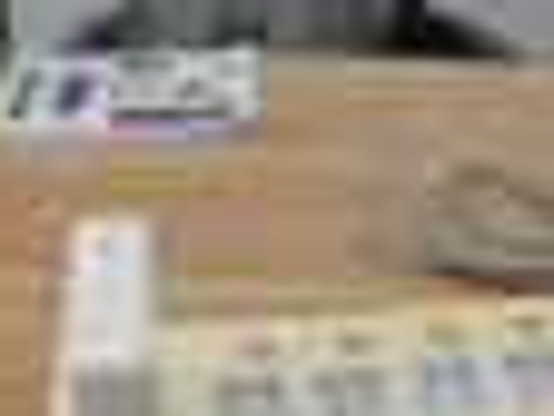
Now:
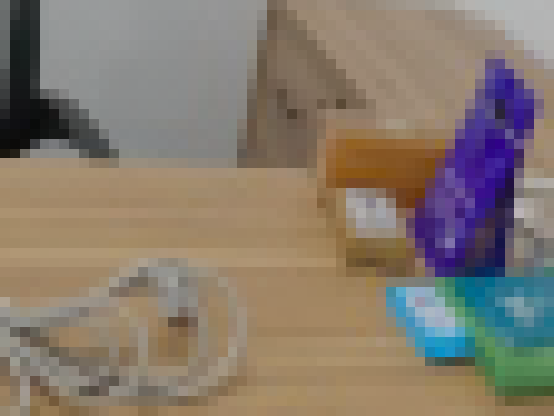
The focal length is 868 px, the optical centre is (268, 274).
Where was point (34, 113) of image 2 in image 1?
[427, 32]
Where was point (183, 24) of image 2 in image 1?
out of view
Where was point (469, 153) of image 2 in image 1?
out of view
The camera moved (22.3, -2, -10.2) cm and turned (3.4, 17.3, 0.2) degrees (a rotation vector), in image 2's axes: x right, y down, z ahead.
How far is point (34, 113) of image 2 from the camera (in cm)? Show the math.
In image 1: (427, 32)
Lens distortion: too large to triangulate
Depth by eye ~ 131.4 cm
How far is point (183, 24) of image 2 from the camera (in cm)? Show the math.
In image 1: out of view, so can't triangulate
Depth by eye ~ 194.9 cm
